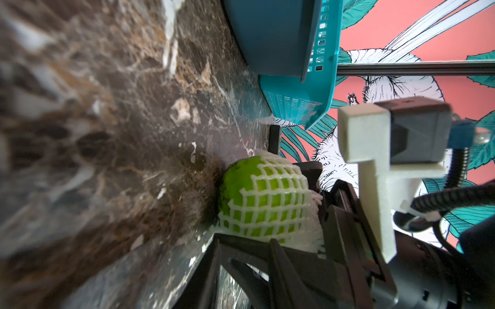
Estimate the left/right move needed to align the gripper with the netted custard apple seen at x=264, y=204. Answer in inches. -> Approximately 0.6in right.
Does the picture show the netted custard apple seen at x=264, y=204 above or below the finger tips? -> The netted custard apple seen at x=264, y=204 appears above the finger tips in the picture.
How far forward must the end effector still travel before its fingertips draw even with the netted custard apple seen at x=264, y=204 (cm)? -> Something like 3.0cm.
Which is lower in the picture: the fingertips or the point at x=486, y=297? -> In the picture, the point at x=486, y=297 appears lower than the fingertips.
